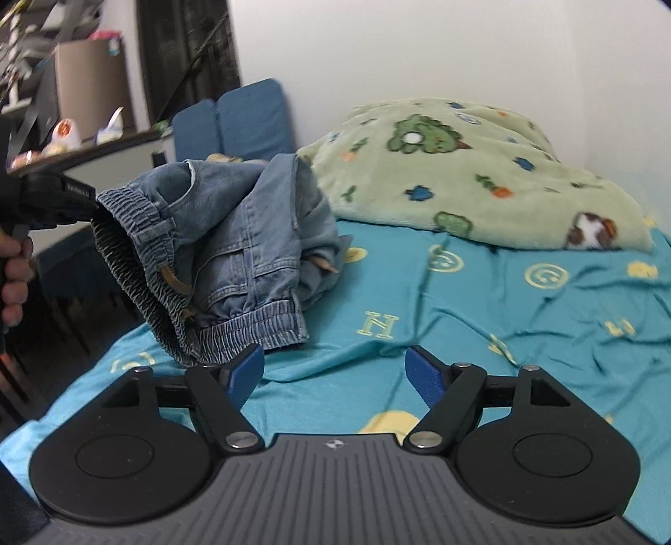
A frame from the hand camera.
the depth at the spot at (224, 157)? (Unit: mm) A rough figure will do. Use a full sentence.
The spot at (224, 157) appears at a camera distance of 1242 millimetres.

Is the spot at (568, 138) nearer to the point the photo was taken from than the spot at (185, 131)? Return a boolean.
true

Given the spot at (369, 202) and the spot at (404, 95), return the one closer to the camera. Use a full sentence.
Between the spot at (369, 202) and the spot at (404, 95), the lens is nearest to the spot at (369, 202).

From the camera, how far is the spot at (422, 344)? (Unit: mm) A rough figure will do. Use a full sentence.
The camera depth at the spot at (422, 344) is 304 millimetres.

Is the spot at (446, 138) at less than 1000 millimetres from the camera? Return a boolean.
true

